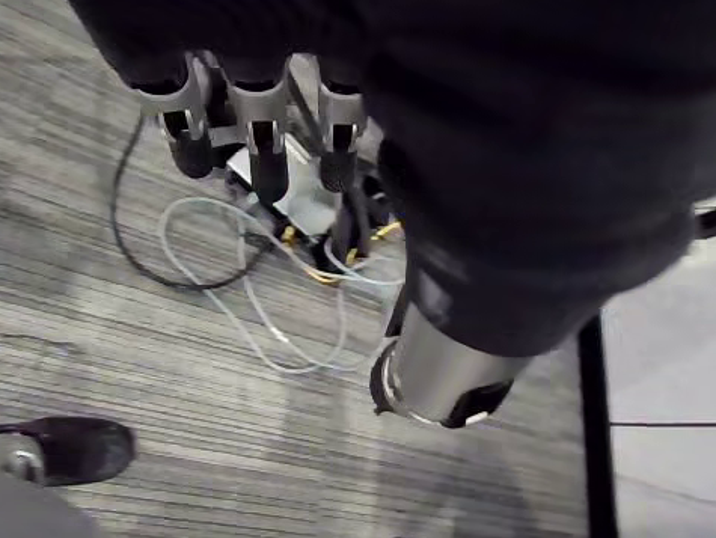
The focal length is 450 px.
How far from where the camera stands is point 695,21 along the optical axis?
39mm

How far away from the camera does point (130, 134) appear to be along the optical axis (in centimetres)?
59.6

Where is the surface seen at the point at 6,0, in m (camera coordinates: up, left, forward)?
(0.356, 0.465, 0.556)

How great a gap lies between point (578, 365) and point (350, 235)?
57.3cm

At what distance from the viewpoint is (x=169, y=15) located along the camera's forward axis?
60 millimetres

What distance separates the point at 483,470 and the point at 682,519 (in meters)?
0.30

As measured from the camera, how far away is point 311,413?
0.62 meters

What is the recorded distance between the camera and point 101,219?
1.800 feet

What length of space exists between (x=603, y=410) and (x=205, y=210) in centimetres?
78.4

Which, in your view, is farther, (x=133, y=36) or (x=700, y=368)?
(x=700, y=368)

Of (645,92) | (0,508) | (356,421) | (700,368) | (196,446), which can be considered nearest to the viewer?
(645,92)

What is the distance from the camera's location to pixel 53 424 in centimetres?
46.2

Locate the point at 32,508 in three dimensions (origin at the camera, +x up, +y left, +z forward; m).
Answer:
(-0.087, 0.118, 0.160)

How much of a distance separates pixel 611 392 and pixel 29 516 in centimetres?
93.2

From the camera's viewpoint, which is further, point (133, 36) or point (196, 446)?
point (196, 446)

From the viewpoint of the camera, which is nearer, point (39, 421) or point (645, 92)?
point (645, 92)

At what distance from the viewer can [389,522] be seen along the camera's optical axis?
0.64 meters

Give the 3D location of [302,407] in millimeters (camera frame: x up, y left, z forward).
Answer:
(-189, 75, 619)

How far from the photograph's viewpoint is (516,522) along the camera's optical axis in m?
0.76

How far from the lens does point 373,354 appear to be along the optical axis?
27.65 inches

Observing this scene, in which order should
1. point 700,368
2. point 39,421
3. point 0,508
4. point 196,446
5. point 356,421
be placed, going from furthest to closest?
point 700,368 > point 356,421 > point 196,446 > point 39,421 > point 0,508

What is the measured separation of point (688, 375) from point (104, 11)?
3.097ft

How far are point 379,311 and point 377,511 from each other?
0.28 meters
